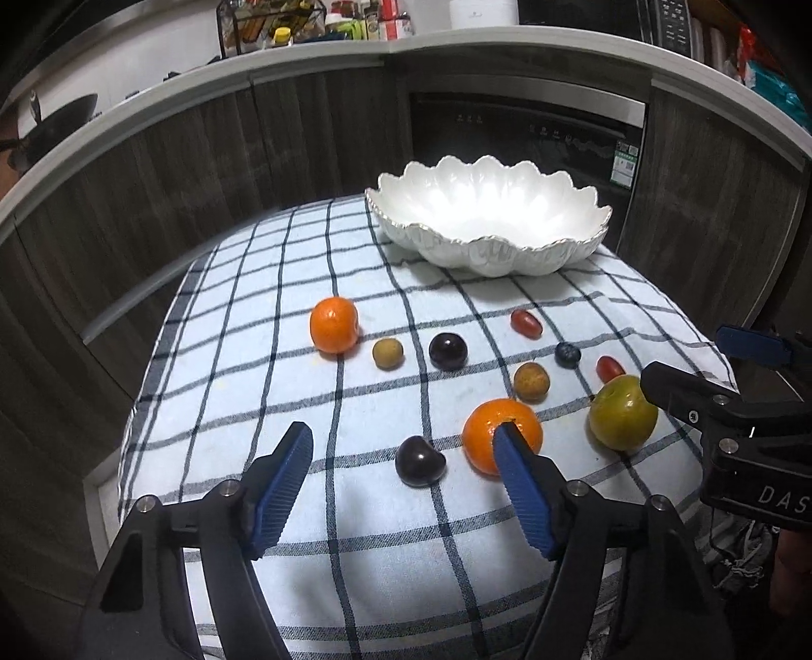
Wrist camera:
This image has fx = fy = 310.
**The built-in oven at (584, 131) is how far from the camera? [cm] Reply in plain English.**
The z-distance from the camera to the built-in oven at (584, 131) is 40.2 centimeters.

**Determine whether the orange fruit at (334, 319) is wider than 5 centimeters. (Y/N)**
N

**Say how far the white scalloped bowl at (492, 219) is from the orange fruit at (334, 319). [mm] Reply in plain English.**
Going straight from the white scalloped bowl at (492, 219) to the orange fruit at (334, 319) covers 285 millimeters.

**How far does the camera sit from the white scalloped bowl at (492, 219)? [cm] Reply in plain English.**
The white scalloped bowl at (492, 219) is at a depth of 39.2 centimeters.

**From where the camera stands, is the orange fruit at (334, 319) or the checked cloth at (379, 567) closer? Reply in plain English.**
Between the orange fruit at (334, 319) and the checked cloth at (379, 567), the lens is nearest to the checked cloth.

